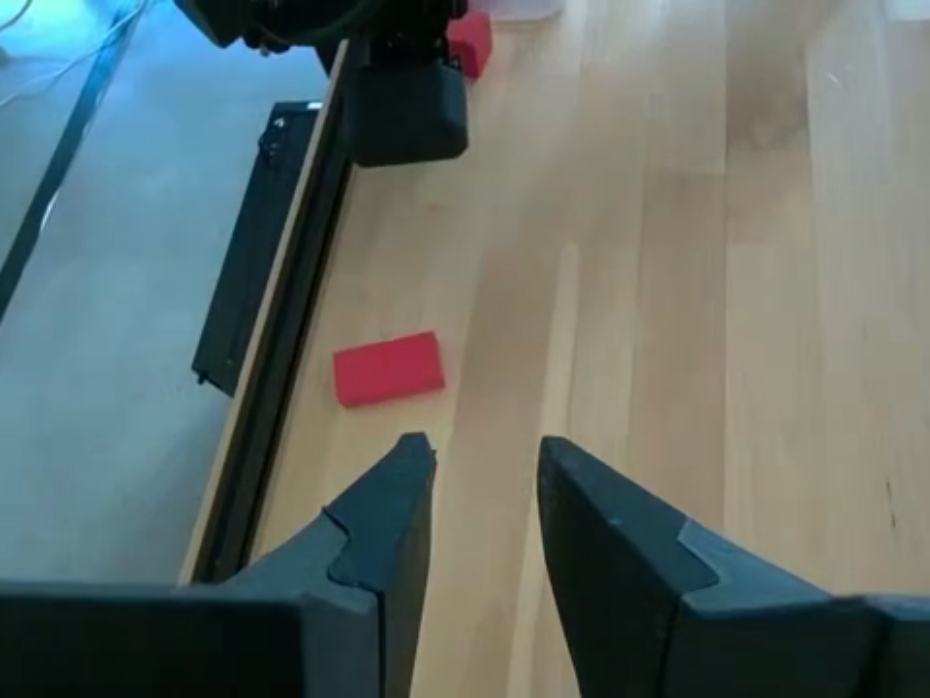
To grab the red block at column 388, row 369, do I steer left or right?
Left.
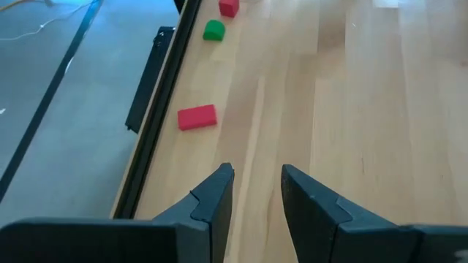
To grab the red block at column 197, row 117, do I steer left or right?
Left.
